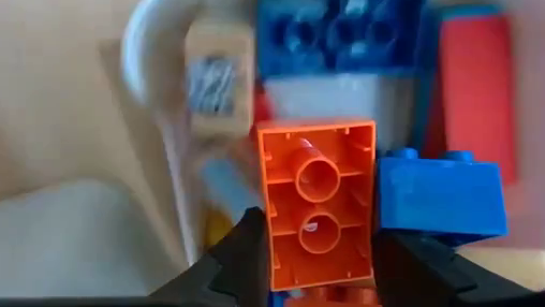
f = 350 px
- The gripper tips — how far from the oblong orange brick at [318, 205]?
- 1.1 centimeters from the fingertips.
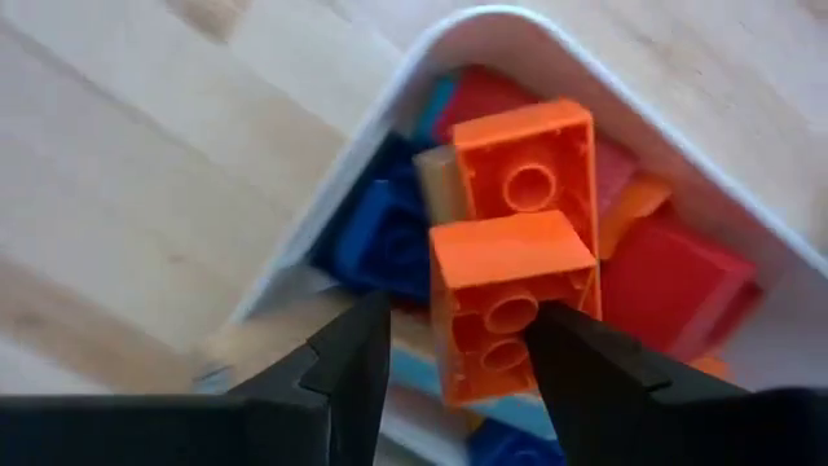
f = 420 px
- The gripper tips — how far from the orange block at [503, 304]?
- 1.9 centimeters from the fingertips.
